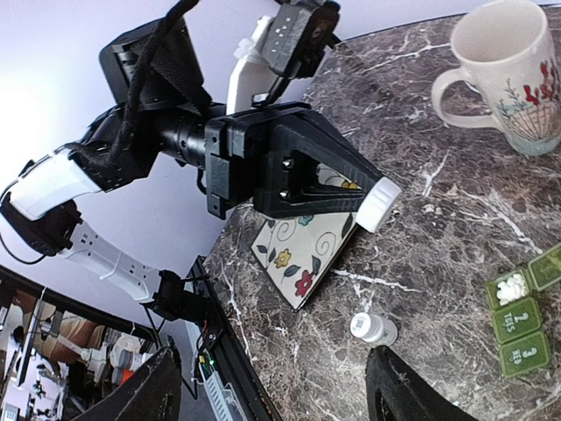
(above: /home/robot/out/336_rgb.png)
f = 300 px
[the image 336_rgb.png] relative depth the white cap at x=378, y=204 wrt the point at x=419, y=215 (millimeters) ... -176
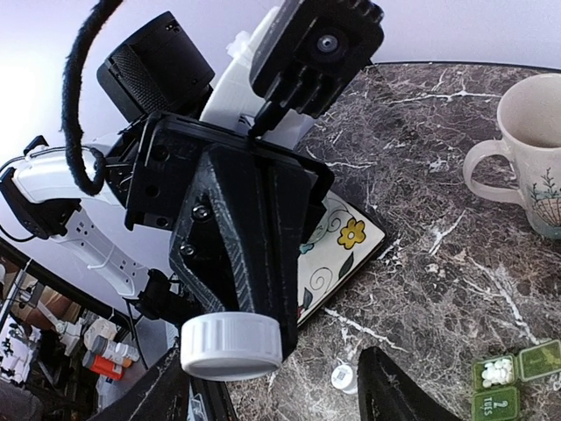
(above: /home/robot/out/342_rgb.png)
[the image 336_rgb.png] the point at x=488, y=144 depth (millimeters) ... 280
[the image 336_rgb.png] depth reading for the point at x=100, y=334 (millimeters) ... 1355
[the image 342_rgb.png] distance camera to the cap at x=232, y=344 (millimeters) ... 71
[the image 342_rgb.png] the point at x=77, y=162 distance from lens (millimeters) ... 92
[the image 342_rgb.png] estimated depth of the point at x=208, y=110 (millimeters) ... 140
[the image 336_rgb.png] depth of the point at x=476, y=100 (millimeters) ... 314
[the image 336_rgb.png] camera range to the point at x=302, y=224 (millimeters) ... 486
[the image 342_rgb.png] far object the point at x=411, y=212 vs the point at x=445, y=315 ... point at x=411, y=212
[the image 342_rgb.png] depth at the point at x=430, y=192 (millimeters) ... 365
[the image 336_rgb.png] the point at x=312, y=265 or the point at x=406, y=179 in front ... point at x=406, y=179
